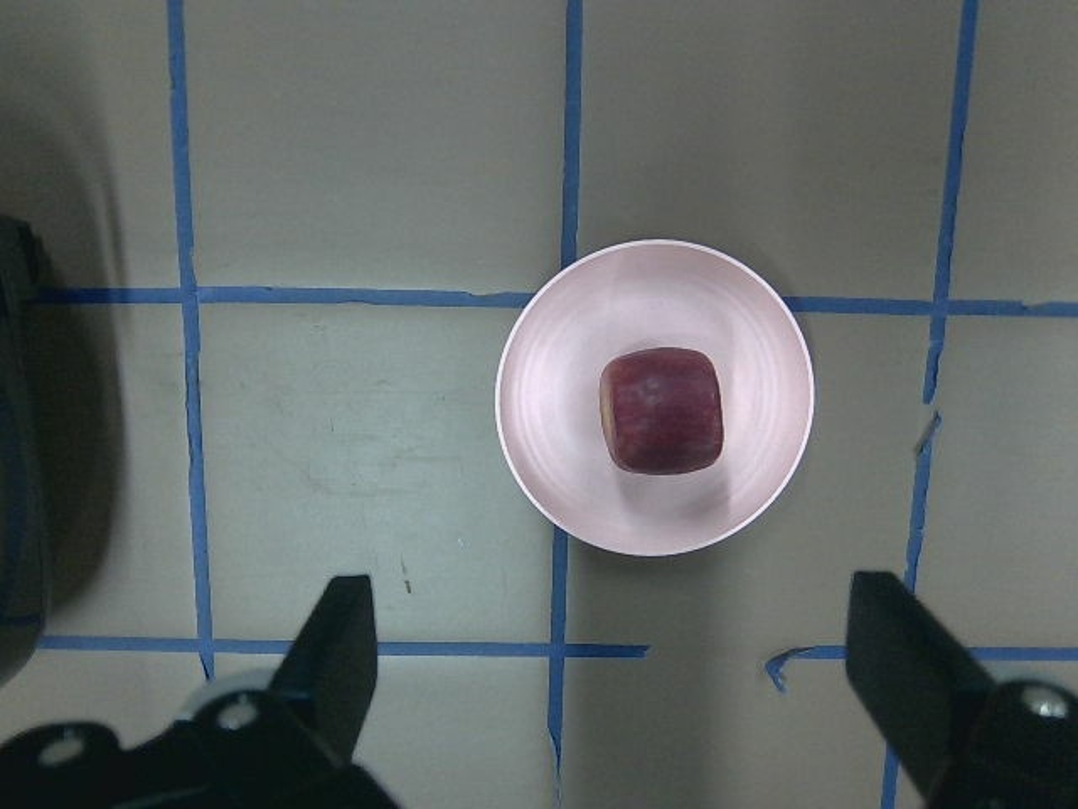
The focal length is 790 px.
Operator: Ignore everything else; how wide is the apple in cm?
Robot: 6.6cm
